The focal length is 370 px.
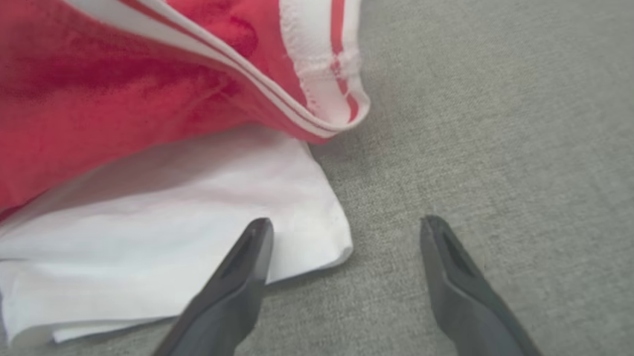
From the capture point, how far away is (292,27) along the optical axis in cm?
10.6

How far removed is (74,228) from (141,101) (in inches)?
2.07

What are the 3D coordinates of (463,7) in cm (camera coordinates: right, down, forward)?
(6.7, -7.9, 16.8)

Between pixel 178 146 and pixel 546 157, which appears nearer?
pixel 546 157

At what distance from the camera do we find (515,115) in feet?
0.396

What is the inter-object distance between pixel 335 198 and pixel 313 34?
4.9 centimetres

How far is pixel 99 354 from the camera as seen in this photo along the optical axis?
117 millimetres

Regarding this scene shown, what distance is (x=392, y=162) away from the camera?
12.6 centimetres

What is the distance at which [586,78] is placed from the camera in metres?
0.120

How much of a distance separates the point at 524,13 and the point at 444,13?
34 millimetres

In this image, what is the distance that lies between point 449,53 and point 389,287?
102 mm

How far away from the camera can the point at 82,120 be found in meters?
0.113

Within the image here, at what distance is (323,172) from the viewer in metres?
0.127

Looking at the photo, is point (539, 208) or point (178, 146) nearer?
point (539, 208)

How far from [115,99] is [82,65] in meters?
0.012

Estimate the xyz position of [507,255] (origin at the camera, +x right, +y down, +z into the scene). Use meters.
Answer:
(0.052, 0.021, 0.095)

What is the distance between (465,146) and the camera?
0.120 metres

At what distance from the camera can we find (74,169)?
11.9cm

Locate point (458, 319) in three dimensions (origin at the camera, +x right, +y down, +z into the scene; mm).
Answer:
(31, 31, 76)

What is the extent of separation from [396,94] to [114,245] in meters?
0.114
